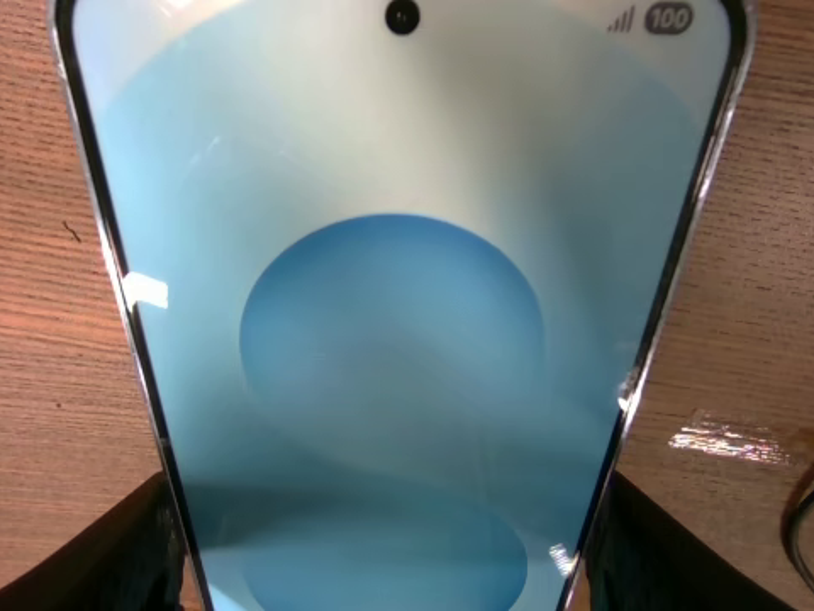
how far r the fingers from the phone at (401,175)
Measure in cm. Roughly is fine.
about 6 centimetres
